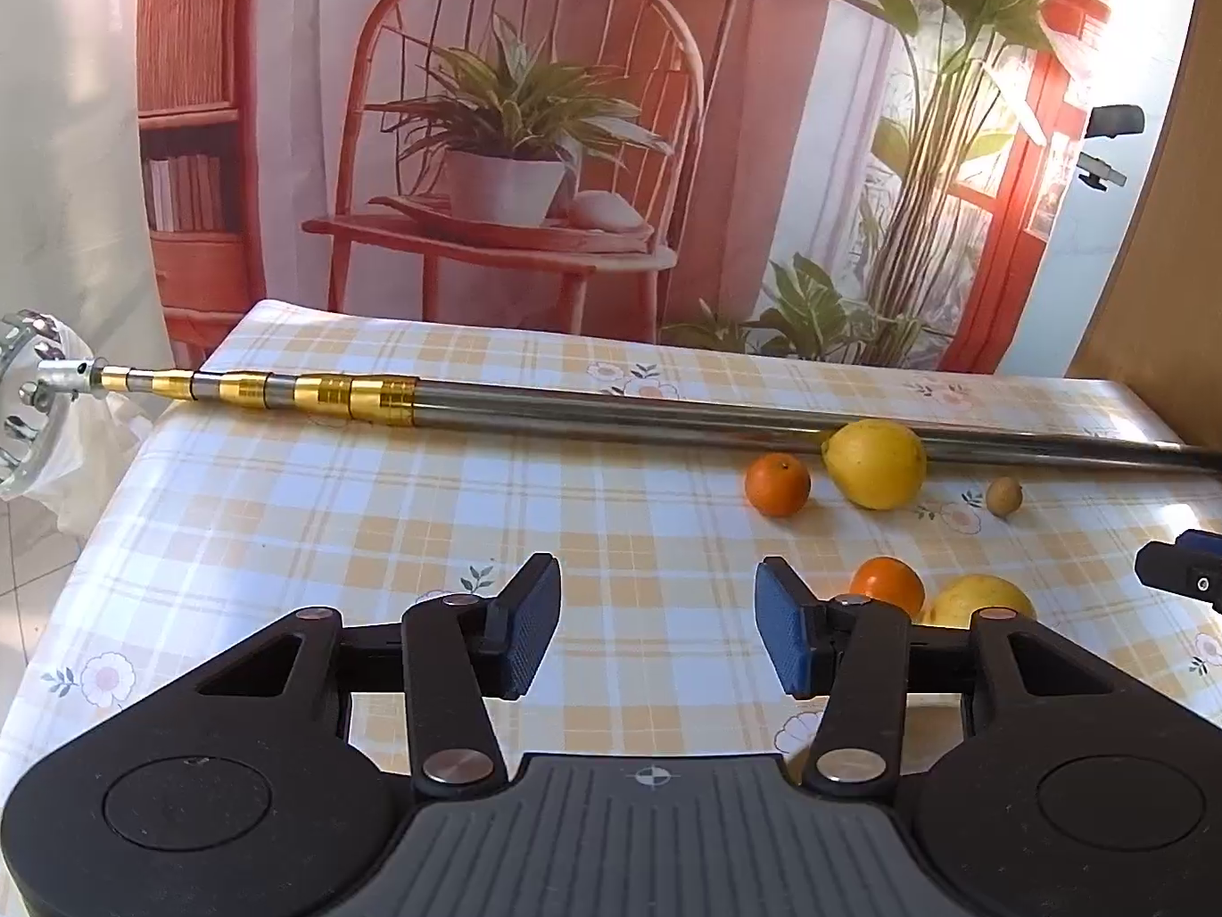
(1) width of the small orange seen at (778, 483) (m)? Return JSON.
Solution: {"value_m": 0.038}
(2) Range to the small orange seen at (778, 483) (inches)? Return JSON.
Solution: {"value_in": 14.5}
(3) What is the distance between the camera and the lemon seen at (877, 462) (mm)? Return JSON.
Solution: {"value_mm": 374}
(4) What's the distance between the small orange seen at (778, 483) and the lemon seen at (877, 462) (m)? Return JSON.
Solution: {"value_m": 0.062}
